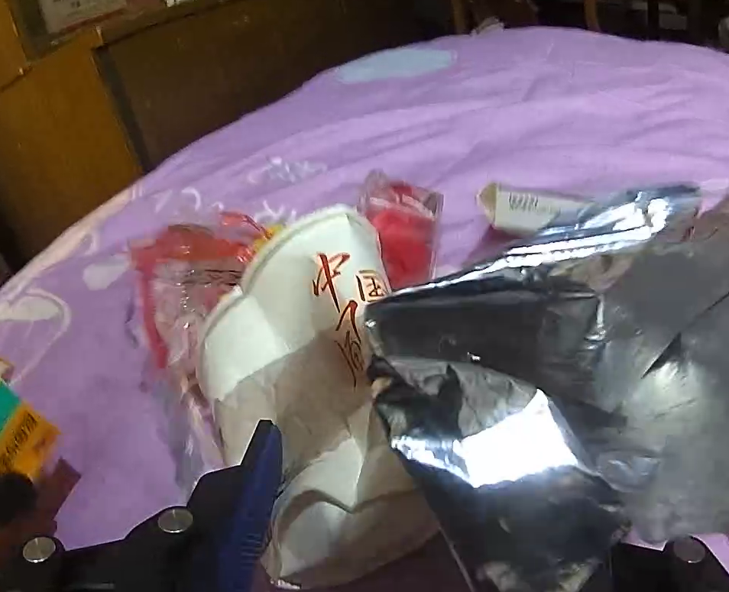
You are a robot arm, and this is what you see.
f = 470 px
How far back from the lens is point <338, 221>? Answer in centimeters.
Estimated at 12.8 centimeters.
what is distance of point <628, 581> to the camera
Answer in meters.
I'd estimate 0.061 meters.
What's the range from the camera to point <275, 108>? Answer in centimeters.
It's roughly 48.2 centimeters from the lens.
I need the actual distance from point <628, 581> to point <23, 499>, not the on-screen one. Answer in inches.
They're about 7.1 inches apart.
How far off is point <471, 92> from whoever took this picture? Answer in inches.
Point <471, 92> sits about 15.4 inches away.
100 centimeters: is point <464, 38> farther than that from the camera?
No.
